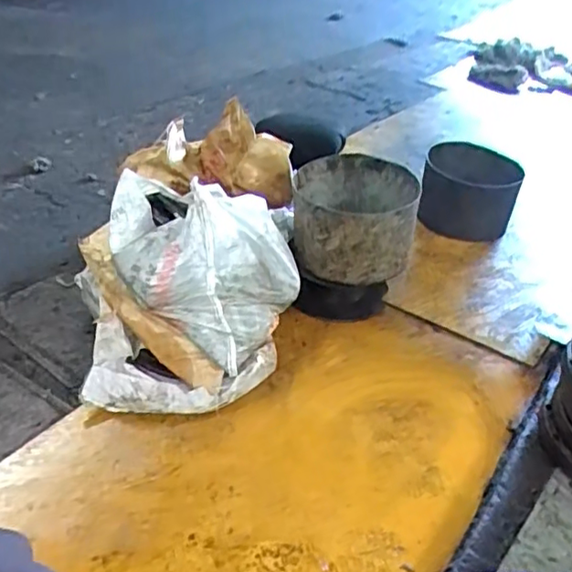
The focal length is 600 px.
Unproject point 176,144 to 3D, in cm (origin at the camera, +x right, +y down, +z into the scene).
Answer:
(-24.3, -31.5, 134.0)

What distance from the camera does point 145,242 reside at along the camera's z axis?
3.953 ft

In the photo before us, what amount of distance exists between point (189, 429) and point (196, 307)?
0.24m

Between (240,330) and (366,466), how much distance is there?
1.184 feet

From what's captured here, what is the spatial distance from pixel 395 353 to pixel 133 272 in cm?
56.9

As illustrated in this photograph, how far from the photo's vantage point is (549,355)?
1.26m

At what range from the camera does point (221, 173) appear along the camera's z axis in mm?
1394

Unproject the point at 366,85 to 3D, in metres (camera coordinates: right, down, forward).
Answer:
(0.338, -0.837, 2.503)

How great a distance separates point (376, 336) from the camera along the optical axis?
1332mm

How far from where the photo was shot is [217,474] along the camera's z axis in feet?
3.41

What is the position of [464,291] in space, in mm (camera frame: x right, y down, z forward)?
(434, 12, 1453)

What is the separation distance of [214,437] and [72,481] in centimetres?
25.0

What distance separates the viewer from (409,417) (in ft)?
3.80

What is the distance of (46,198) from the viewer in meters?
1.70

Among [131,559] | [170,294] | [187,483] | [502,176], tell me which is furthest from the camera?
[502,176]

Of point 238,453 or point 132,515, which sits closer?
point 132,515

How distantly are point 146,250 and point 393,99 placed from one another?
5.129ft

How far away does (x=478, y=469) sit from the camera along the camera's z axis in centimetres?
106.4

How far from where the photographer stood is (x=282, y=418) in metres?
1.14

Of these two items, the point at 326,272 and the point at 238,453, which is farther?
the point at 326,272

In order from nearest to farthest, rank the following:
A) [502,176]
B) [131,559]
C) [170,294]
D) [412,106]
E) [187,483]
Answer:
1. [131,559]
2. [187,483]
3. [170,294]
4. [502,176]
5. [412,106]

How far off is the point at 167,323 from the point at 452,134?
5.600 ft

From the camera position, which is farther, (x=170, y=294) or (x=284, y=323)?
(x=284, y=323)
